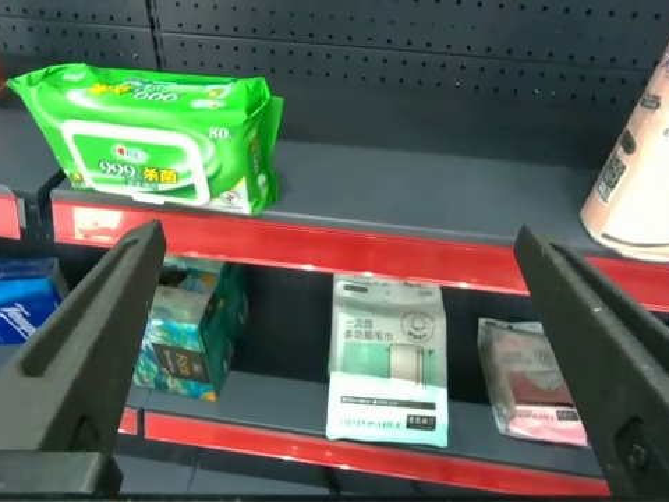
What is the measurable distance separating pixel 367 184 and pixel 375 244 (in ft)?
0.26

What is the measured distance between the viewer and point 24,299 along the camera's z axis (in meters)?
0.60

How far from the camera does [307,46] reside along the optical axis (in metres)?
0.56

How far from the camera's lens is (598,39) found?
1.740 feet

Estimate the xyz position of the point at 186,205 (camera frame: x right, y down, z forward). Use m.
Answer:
(-0.122, -0.037, 0.369)

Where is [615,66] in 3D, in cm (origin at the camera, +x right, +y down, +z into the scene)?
(32.1, -21.2, 54.5)

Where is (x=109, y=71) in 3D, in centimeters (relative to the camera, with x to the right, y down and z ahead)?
(-17.8, -14.1, 35.2)

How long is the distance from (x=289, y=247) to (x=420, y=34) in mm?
328

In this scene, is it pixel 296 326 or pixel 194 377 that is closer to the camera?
pixel 194 377

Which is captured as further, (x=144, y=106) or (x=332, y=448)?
(x=332, y=448)

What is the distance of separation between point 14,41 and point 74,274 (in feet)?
1.09

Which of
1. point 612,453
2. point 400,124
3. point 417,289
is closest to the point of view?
point 612,453

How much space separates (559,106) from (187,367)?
22.32 inches

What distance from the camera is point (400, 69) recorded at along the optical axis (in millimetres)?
564

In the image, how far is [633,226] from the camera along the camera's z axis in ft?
1.22

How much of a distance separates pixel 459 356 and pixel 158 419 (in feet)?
1.54

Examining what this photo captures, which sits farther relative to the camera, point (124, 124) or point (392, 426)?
point (392, 426)

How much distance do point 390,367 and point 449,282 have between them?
0.29m

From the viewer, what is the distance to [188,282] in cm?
57.4

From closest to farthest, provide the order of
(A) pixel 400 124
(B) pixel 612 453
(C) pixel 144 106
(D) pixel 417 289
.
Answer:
(B) pixel 612 453 → (C) pixel 144 106 → (A) pixel 400 124 → (D) pixel 417 289

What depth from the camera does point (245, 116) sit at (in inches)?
12.17

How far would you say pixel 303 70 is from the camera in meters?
0.57

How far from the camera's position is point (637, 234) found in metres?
0.37
